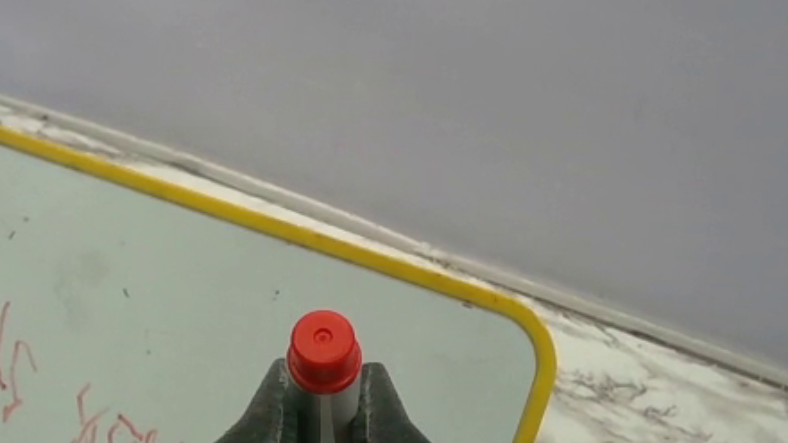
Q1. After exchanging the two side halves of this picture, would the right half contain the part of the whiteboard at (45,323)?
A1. yes

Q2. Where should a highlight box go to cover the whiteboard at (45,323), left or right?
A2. left

